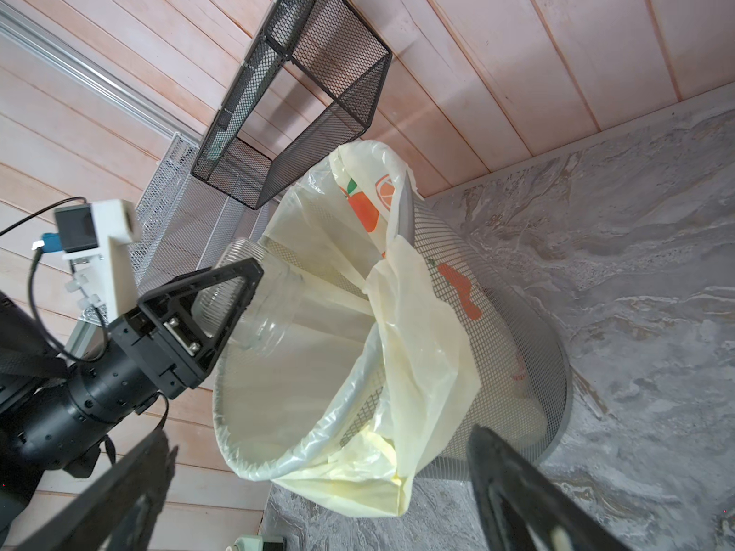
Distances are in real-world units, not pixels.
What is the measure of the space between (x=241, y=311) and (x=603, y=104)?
483mm

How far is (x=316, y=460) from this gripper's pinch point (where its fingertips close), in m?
0.088

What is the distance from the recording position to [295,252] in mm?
355

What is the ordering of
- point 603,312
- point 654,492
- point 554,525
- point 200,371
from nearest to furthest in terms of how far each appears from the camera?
point 554,525
point 200,371
point 654,492
point 603,312

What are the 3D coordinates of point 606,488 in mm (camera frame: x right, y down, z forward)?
(202, 171, 301)

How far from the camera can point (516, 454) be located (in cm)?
8.5

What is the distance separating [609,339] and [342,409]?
0.307m

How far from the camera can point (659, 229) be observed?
34.7 centimetres

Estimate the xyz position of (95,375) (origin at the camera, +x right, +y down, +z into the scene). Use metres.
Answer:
(-0.189, 0.065, 0.189)

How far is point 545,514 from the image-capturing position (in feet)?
0.234

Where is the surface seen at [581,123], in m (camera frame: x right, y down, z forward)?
(0.276, -0.186, 0.449)

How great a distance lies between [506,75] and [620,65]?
0.110 meters

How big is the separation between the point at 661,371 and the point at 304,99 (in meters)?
0.549

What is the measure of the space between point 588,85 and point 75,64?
0.822 metres

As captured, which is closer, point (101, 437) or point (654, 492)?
point (101, 437)

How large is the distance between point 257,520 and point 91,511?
77.9 centimetres

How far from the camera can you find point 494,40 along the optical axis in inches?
15.16

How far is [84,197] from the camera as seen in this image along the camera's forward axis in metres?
0.508

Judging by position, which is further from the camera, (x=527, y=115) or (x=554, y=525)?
(x=527, y=115)

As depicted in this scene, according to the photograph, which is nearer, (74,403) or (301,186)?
(74,403)

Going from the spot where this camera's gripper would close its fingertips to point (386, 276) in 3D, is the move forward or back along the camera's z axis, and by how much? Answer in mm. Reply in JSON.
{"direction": "forward", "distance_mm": 64}

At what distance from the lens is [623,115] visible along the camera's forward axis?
1.403ft

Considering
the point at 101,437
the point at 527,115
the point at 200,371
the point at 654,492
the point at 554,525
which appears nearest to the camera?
the point at 554,525

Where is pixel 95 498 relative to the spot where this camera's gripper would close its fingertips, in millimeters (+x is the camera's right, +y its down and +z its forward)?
(-46, -4, -35)

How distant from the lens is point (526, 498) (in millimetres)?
77

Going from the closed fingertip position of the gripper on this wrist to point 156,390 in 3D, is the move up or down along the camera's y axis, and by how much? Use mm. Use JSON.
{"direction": "down", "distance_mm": 31}

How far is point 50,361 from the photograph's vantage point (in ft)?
0.595
